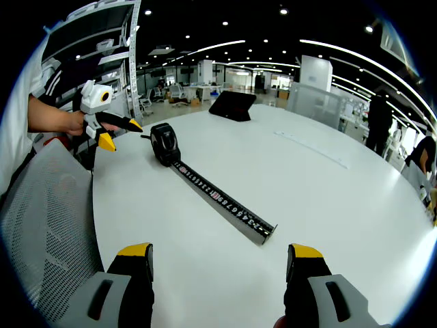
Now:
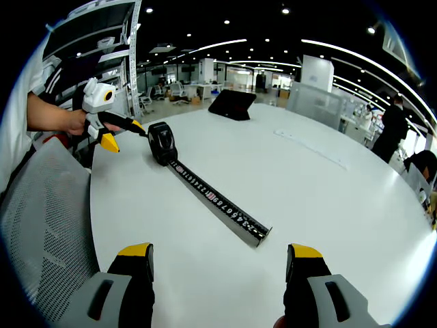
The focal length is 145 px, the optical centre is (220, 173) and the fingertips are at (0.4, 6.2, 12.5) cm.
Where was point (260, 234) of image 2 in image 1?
[265, 231]
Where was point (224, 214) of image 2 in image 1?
[230, 213]
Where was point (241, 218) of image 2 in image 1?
[246, 216]
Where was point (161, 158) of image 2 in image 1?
[164, 159]
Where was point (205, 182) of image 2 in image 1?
[209, 181]
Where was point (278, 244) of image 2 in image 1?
[284, 242]
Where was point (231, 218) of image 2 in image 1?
[236, 217]
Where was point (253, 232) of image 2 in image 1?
[259, 230]
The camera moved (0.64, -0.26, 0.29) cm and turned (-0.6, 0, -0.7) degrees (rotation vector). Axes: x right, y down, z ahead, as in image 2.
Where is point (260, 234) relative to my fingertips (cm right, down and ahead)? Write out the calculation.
Same point in image 1: (265, 231)
Lens distortion: small
With the camera's turn undone = (265, 231) rotated by (0.6, 0, 0.7) degrees = (264, 230)
Parallax in x = 264 − 260 = 4 px, too small to triangulate
Estimated depth ≈ 16.3 cm
Right of the camera ≈ 4.9 cm
Down from the camera ≈ 7.4 cm
From the fingertips = (right, down, depth) − fingertips = (4.9, 7.4, 16.3) − (0.4, 6.2, 12.5) = (4.5, 1.2, 3.8) cm
Between the fingers? no
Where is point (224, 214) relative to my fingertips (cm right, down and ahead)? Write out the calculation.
Same point in image 1: (230, 213)
Lens distortion: small
With the camera's turn undone = (230, 213) rotated by (0.6, 0, 0.7) degrees = (229, 211)
Parallax in x = 229 − 224 = 5 px, too small to triangulate
Estimated depth ≈ 19.3 cm
Right of the camera = (x − centre x) × depth ÷ focal length = (224 − 220) × 19.3 ÷ 145 = 0.5 cm
Down from the camera = (y − centre y) × depth ÷ focal length = (214 − 173) × 19.3 ÷ 145 = 5.5 cm
From the fingertips = (right, down, depth) − fingertips = (0.5, 5.5, 19.3) − (0.4, 6.2, 12.5) = (0.1, -0.7, 6.8) cm
Between the fingers? no
